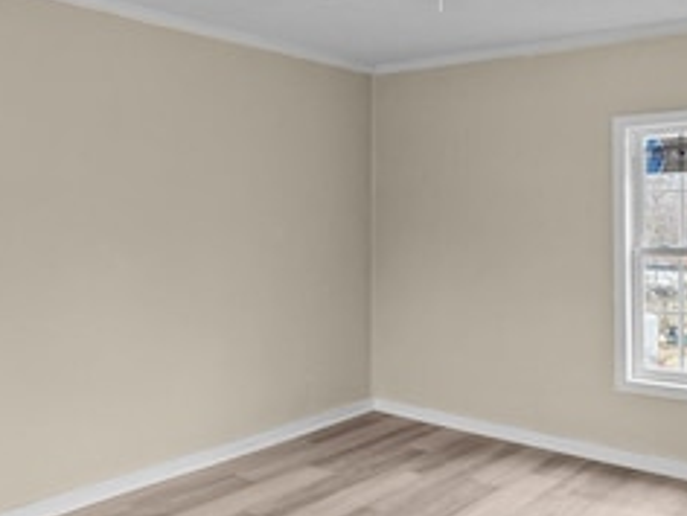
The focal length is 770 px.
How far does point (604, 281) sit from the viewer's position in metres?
4.54

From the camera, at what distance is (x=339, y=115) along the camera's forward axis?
17.1 ft

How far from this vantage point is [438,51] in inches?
193

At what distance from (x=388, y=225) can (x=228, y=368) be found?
163cm

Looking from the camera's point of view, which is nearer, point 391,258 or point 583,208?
point 583,208

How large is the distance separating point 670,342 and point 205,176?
2.79 m

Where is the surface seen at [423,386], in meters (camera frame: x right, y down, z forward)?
(0.53, 0.87, 5.35)

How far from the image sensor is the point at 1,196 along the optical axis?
11.0 ft

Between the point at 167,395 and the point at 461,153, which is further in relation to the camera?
the point at 461,153

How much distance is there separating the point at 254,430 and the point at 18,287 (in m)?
1.80

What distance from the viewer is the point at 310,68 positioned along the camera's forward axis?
497cm

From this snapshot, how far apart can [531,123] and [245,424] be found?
2.51 meters

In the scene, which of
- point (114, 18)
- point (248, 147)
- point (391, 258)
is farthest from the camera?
point (391, 258)

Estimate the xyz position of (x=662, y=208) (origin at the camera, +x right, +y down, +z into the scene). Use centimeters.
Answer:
(179, -28, 444)

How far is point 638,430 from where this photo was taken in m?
4.46

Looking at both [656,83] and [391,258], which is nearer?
[656,83]

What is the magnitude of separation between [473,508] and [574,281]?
5.06 ft

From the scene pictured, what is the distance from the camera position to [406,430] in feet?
16.9

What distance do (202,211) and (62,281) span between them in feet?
3.12

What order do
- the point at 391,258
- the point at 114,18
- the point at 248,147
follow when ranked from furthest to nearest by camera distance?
the point at 391,258, the point at 248,147, the point at 114,18

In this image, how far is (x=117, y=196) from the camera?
3.84 meters

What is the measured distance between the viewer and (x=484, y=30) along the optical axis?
437 centimetres

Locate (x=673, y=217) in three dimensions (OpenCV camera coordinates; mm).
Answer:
(1838, -234, 4413)
